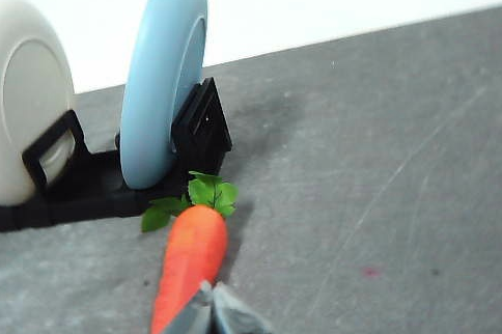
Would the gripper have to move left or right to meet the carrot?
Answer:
left
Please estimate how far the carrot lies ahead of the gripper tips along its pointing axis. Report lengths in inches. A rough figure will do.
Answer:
6
